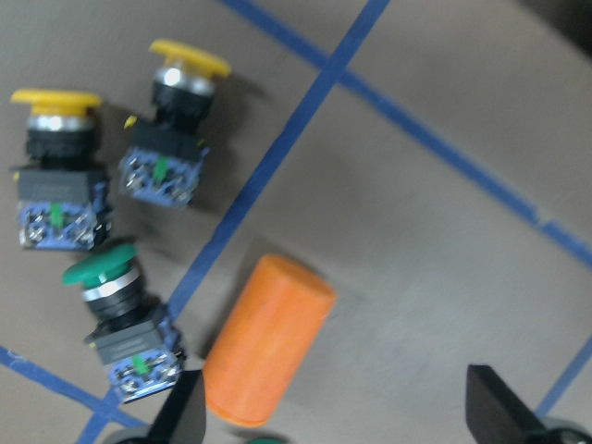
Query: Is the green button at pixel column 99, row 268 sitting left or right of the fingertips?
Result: The answer is left.
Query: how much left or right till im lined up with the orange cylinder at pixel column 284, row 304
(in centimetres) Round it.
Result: About 2cm to the left, I think.
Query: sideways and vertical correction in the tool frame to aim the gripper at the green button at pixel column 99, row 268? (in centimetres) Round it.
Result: It's 11cm to the left and 3cm up.
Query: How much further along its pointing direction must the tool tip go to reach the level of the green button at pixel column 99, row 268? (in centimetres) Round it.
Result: Around 5cm to go.
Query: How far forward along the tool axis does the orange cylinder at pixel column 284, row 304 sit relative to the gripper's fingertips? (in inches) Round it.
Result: Approximately 2in.
